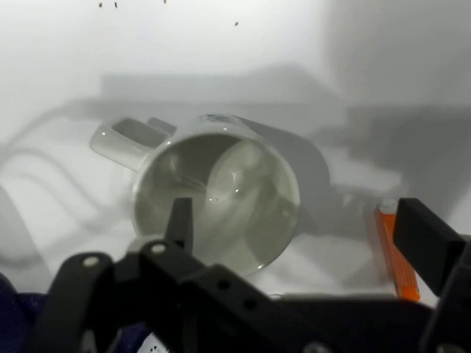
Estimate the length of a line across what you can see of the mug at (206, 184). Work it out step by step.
Physical span ≈ 12.2 cm
Edge pixels: (93, 135), (295, 223)
Apparent span = √((295 − 93)² + (223 − 135)²) = 220 px
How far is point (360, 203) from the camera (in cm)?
31.1
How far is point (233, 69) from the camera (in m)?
0.270
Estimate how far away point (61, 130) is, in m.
0.279
